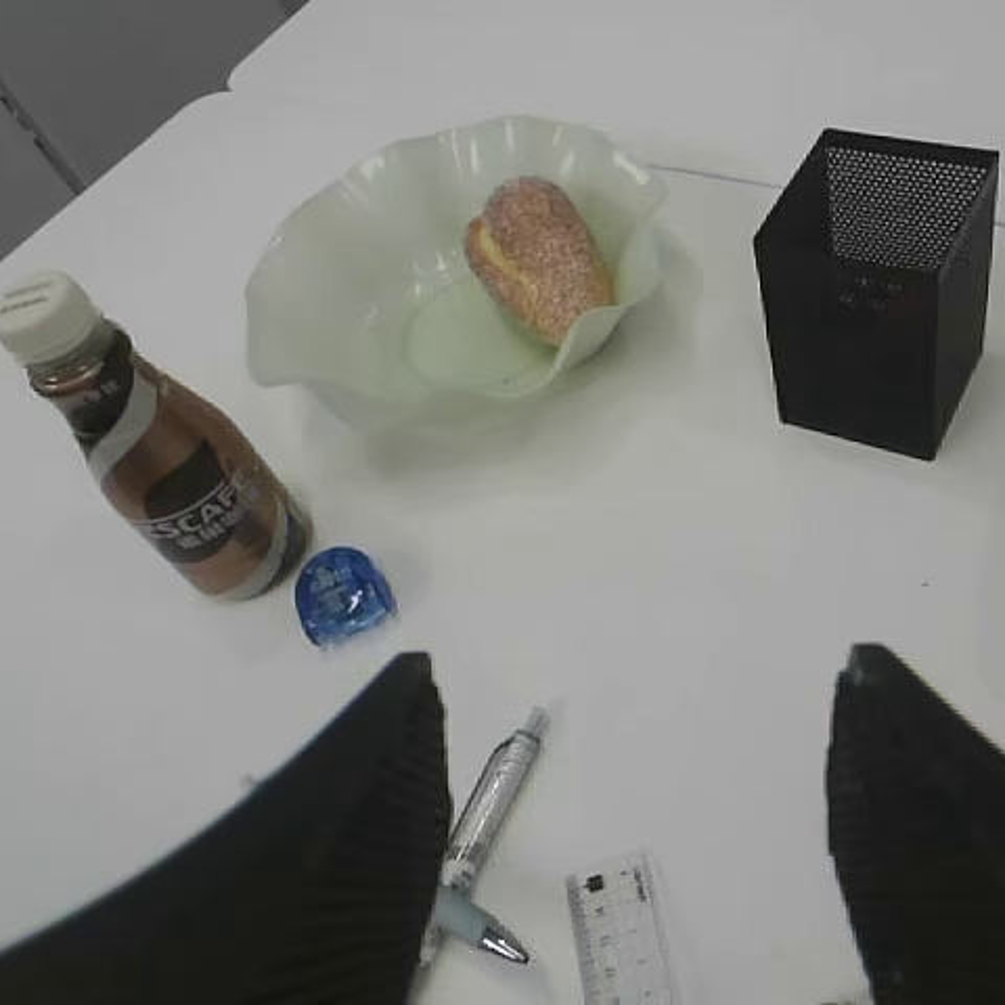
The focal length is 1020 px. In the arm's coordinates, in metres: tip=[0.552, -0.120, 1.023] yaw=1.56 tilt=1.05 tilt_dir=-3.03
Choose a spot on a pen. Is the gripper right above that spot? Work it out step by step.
Pen: pixel (478, 807)
Spot straight below the gripper: (788, 993)
Gap right in the image ≈ -0.107 m
Gap up in the image ≈ 0.065 m
Image right, in the arm's axes = (cos(yaw), sin(yaw)) = (cos(1.56), sin(1.56)) = (0.011, 1.000)
Image up, in the arm's axes = (-sin(yaw), cos(yaw)) = (-1.000, 0.011)
Move = gap right × image right + gap up × image up = -0.107 × (0.011, 1.000) + 0.065 × (-1.000, 0.011) = (-0.066, -0.106) m
New position = tip + move = (0.552, -0.120) + (-0.066, -0.106) = (0.486, -0.226) m
Length of the move = √((-0.066)² + (-0.106)²) = 0.125 m
Lined up (within 0.02 m)? 0.125 ≥ 0.02, so no
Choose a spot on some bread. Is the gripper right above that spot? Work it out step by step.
Bread: pixel (539, 256)
Spot straight below the gripper: (788, 993)
Gap right in the image ≈ -0.085 m
Gap up in the image ≈ 0.314 m
Image right, in the arm's axes = (cos(yaw), sin(yaw)) = (cos(1.56), sin(1.56)) = (0.011, 1.000)
Image up, in the arm's axes = (-sin(yaw), cos(yaw)) = (-1.000, 0.011)
Move = gap right × image right + gap up × image up = -0.085 × (0.011, 1.000) + 0.314 × (-1.000, 0.011) = (-0.315, -0.082) m
New position = tip + move = (0.552, -0.120) + (-0.315, -0.082) = (0.237, -0.202) m
Length of the move = √((-0.315)² + (-0.082)²) = 0.325 m
Lined up (within 0.02 m)? 0.325 ≥ 0.02, so no
